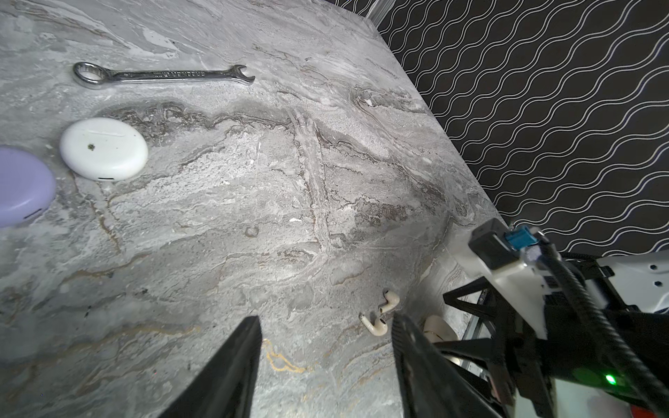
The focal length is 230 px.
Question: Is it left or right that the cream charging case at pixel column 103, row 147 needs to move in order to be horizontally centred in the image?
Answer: Right

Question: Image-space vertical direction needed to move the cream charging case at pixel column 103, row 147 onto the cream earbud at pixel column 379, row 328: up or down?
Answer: Down

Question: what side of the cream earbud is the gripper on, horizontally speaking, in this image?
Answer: Left

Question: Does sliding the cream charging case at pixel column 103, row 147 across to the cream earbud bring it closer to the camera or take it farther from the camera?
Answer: Farther

